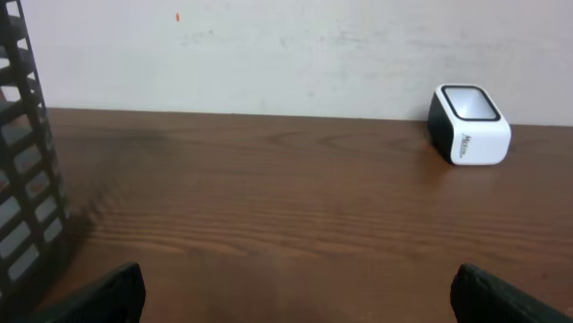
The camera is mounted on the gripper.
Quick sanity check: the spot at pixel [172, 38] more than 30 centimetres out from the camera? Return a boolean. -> True
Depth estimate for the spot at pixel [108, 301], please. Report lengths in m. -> 0.079 metres.
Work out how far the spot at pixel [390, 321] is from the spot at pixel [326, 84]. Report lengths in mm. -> 426 millimetres.
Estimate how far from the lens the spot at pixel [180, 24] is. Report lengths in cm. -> 54.4 centimetres.
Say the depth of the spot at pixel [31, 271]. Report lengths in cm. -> 26.2 centimetres.
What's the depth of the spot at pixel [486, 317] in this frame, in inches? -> 3.0 inches.
